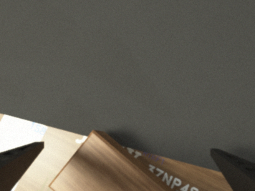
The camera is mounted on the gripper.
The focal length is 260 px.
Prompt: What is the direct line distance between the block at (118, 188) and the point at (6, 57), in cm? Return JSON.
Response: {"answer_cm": 14.2}

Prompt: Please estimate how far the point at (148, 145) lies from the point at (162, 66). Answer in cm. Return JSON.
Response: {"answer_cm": 6.0}

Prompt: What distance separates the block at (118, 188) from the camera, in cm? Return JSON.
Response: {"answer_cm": 15.1}

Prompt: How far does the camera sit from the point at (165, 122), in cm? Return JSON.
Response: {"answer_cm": 18.7}

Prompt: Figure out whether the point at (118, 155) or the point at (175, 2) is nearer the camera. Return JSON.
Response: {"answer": "point at (118, 155)"}

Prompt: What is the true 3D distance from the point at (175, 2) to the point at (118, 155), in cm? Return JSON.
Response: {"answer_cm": 12.8}

